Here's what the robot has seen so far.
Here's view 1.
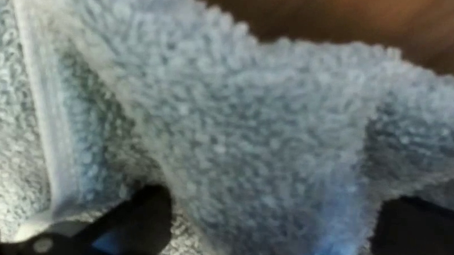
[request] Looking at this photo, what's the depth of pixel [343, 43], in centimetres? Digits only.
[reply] 11.4
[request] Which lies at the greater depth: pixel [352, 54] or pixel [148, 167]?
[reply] pixel [148, 167]
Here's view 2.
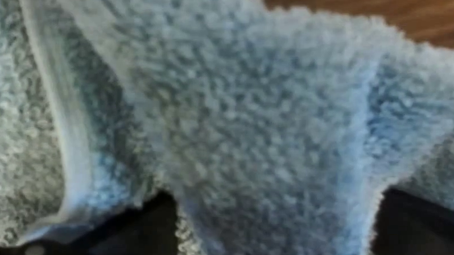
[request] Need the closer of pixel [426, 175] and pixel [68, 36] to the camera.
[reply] pixel [68, 36]
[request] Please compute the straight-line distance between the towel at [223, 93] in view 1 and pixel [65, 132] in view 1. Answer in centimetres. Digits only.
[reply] 4.9
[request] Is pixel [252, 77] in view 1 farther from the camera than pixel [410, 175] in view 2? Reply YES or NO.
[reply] NO
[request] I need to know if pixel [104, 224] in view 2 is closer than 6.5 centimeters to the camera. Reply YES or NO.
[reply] NO
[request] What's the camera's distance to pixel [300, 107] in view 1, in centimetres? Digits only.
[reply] 10.7
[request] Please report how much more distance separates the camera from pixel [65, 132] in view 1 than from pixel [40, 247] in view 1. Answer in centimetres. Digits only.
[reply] 2.4
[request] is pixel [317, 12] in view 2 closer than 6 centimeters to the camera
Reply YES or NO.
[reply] NO
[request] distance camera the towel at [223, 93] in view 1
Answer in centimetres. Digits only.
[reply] 10.5
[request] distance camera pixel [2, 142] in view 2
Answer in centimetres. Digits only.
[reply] 11.7
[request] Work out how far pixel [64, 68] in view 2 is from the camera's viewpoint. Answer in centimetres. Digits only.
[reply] 10.8
